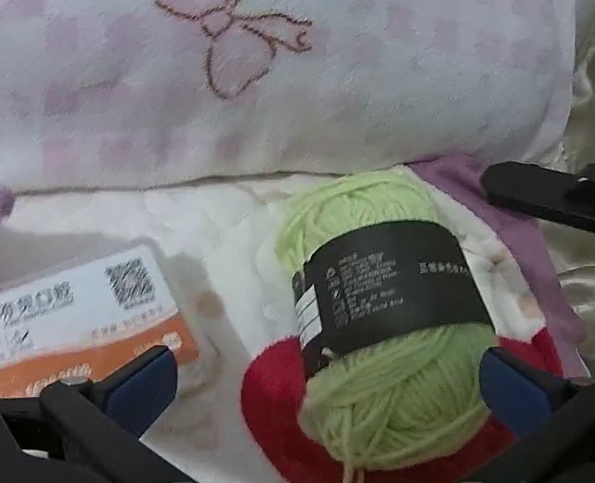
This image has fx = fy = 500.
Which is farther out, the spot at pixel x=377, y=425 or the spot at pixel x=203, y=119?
the spot at pixel x=203, y=119
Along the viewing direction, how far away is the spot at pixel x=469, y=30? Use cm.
23.1 cm
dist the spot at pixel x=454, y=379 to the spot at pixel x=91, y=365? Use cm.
12.1 cm
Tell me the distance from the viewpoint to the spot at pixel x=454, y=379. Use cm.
14.8 cm
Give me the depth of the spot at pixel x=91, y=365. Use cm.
15.7 cm
